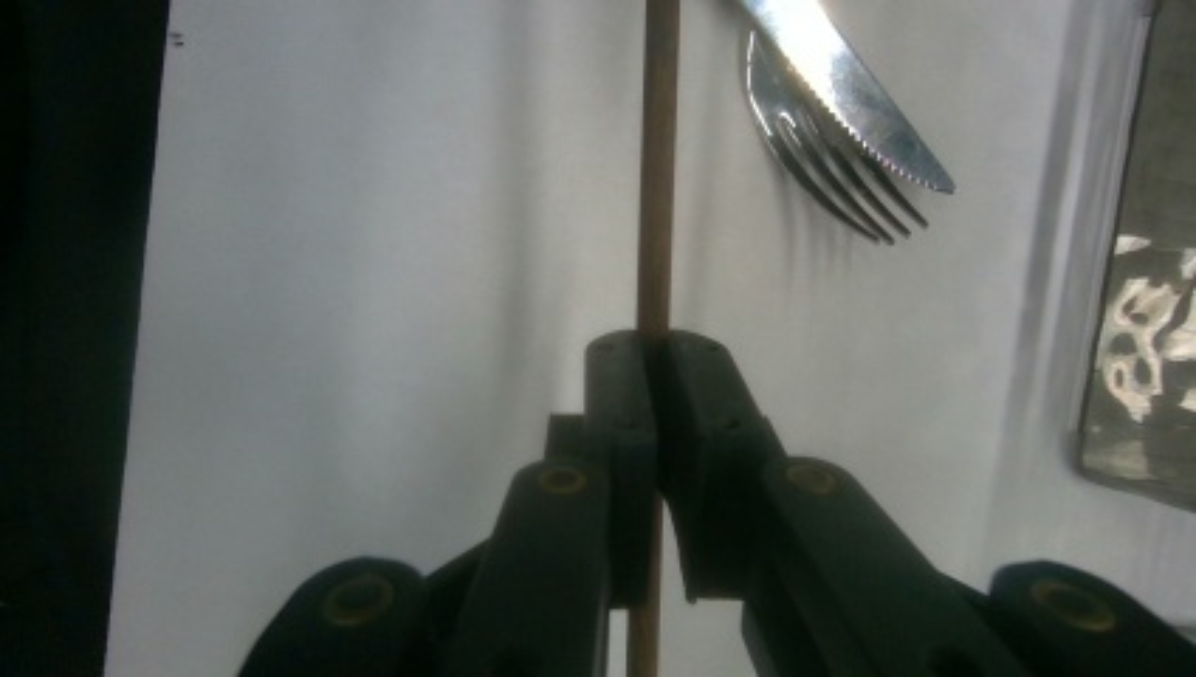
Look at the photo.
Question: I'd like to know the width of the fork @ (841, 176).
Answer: 1.6cm

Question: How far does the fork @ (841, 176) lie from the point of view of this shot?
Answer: 15.9cm

